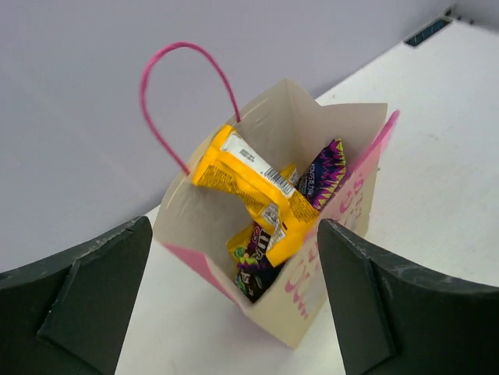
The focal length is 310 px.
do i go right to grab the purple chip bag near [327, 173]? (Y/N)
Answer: Y.
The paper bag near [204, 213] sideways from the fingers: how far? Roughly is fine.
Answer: Left by 4 cm.
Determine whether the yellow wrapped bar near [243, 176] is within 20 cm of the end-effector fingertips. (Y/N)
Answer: Y.
